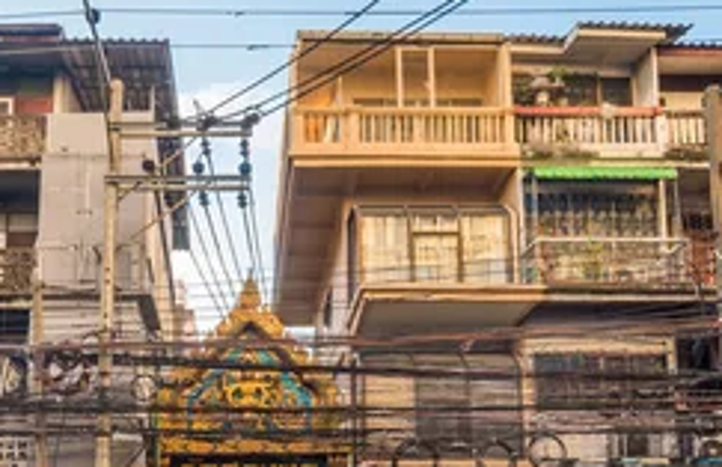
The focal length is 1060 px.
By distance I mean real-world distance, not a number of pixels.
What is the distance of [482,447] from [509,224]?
5.87 metres

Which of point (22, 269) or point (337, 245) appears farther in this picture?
point (337, 245)

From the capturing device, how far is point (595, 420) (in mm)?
23348

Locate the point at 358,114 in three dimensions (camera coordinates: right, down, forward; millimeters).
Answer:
(-134, -2654, 24814)

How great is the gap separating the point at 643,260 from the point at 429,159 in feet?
17.3

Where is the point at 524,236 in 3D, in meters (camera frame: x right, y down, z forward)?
(3.58, 0.13, 24.62)

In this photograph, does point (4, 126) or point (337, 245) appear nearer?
point (4, 126)

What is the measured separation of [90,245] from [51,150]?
2529 millimetres

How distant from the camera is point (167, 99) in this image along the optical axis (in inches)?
1194

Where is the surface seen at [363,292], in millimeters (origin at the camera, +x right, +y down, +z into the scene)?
(35, 1320, 23451)

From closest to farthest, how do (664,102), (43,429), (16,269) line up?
(43,429) < (16,269) < (664,102)

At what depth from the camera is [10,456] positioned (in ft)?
72.1

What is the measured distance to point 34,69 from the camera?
27119 mm

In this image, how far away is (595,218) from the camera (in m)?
25.5

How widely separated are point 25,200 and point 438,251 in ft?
33.5

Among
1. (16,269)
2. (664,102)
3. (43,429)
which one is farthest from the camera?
(664,102)

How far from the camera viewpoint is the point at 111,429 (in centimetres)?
1822

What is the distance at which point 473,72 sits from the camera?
27.1 m

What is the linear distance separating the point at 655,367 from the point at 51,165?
47.9ft

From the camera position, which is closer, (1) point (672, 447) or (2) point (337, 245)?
(1) point (672, 447)

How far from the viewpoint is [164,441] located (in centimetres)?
2142

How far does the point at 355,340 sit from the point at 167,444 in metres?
5.88

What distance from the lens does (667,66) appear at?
2810cm
